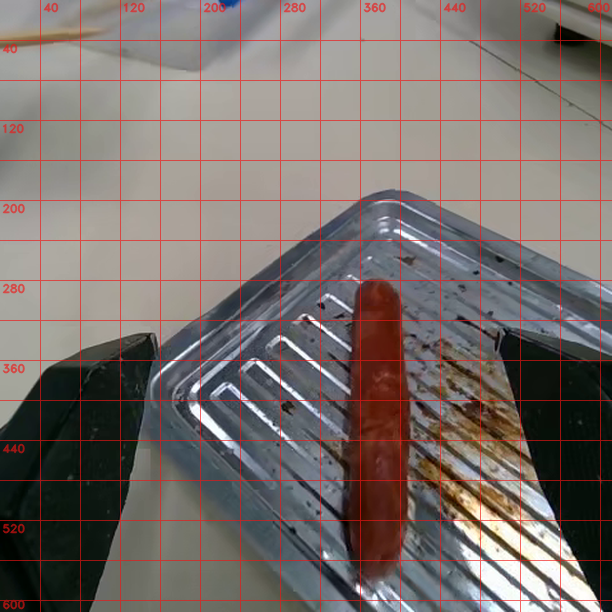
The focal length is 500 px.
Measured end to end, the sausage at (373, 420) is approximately 98 mm.
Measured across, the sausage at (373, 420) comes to 18 mm.
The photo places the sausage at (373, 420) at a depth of 147 mm.
